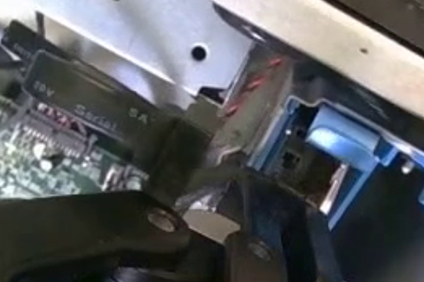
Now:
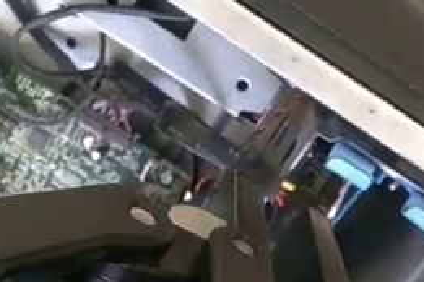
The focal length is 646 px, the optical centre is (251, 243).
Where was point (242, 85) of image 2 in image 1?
[199, 52]
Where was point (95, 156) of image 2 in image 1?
[46, 166]
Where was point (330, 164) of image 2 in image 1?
[314, 138]
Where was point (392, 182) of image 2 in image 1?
[405, 161]
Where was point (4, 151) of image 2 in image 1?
out of view
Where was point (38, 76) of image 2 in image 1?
out of view
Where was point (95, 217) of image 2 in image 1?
on the gripper
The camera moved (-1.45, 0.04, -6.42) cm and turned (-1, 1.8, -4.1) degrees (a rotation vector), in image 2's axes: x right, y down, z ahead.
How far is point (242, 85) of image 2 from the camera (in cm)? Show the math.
Same point in image 1: (199, 52)
Lens distortion: small
With the camera's turn undone = (199, 52) rotated by (1, -1.8, 4.1) degrees = (193, 35)
Shift in y = 35 − 85 = -50 px
Pixels from centre = 35 − 243 = -208 px
Depth = (focal length × move down − pixels from centre × move ahead) / shift = (646 × 0.04 − (-208) × (-6.42)) / (-50) = (25.84 − 1335.36) / (-50) = -1309.52 / (-50) = 26.2 cm
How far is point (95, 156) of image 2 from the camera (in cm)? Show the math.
Same point in image 1: (46, 166)
Lens distortion: small
With the camera's turn undone = (46, 166) rotated by (1, -1.8, 4.1) degrees = (29, 138)
Shift in x = 29 − 95 = -66 px
Pixels from centre = 29 − 251 = -222 px
Depth = (focal length × move right − pixels from centre × move ahead) / shift = (646 × (-1.45) − (-222) × (-6.42)) / (-66) = (-936.7 − 1425.24) / (-66) = -2361.94 / (-66) = 35.8 cm
